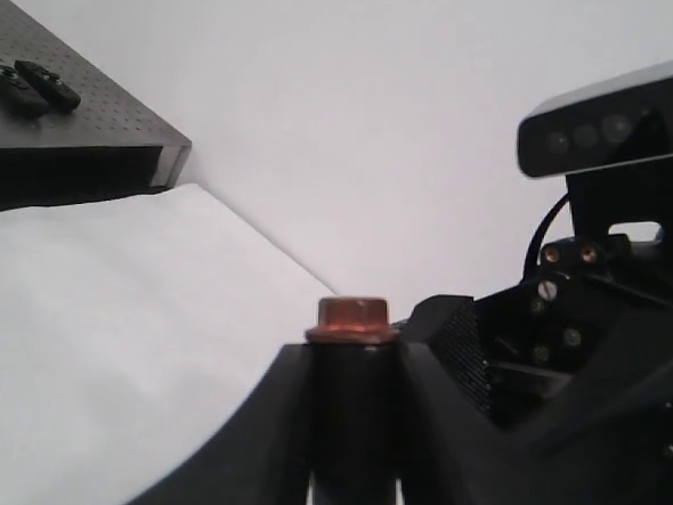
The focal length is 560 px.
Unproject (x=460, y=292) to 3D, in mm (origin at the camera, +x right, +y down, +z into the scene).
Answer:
(167, 54, 757)

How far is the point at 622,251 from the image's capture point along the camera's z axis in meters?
0.20

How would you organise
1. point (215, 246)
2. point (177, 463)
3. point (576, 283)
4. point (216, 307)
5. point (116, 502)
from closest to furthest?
point (576, 283) → point (116, 502) → point (177, 463) → point (216, 307) → point (215, 246)

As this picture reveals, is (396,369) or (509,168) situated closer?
(396,369)

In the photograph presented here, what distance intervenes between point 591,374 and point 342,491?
0.298 ft

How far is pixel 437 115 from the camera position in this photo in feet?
2.35

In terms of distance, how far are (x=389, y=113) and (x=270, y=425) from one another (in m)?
0.70

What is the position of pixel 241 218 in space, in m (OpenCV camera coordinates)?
(-0.150, -0.054, 0.886)

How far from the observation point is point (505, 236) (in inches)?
28.07

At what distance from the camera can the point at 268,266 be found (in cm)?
79.9

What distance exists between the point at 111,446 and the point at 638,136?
42.7cm

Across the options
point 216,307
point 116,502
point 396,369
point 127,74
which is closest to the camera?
point 396,369

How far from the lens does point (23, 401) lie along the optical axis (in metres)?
0.45

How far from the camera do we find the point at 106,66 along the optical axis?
941mm

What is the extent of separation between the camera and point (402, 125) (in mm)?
738

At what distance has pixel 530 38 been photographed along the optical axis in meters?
0.65

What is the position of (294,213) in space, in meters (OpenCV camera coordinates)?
(-0.062, -0.058, 0.844)

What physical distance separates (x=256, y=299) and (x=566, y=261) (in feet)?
1.75

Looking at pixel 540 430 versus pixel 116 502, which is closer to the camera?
pixel 540 430

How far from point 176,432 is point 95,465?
7.3cm

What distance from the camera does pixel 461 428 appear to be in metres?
0.08

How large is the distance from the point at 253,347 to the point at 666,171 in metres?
0.52

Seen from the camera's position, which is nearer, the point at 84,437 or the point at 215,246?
the point at 84,437
